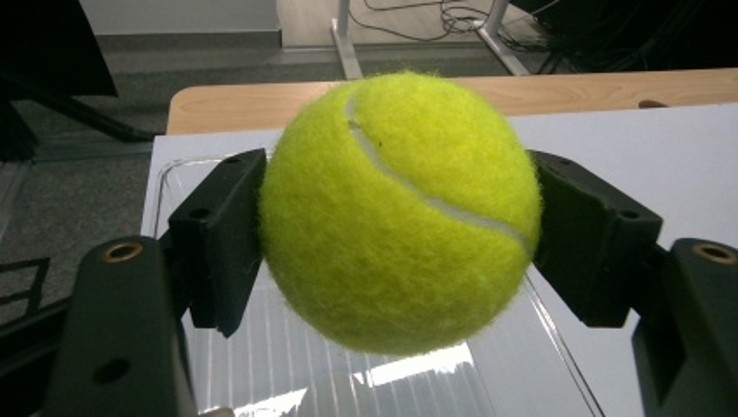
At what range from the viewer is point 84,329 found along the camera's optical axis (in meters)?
0.056

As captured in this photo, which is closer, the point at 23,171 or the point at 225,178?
the point at 225,178

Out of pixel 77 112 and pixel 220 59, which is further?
pixel 220 59

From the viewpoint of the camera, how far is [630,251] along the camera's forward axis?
0.252ft

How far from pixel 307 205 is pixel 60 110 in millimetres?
1323

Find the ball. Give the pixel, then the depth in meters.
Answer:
(395,209), 0.074 meters

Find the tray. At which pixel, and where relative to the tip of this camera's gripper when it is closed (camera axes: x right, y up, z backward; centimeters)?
(288, 383), offset (-4.7, -9.6, -8.9)

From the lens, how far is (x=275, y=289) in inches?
9.08

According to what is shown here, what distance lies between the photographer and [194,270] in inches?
3.06

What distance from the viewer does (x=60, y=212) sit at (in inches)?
40.19

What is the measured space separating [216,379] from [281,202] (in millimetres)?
149

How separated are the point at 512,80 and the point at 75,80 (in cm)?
117.5

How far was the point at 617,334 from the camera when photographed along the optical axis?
23.8cm

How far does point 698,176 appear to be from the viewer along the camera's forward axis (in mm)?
353

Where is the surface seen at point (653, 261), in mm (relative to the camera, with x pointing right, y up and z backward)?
(59, -11, -77)

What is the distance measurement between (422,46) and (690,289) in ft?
6.610

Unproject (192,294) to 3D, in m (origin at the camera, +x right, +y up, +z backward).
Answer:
(-0.038, -0.018, -0.080)

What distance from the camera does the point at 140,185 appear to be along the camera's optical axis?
112.5cm

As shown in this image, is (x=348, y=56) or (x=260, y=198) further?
(x=348, y=56)
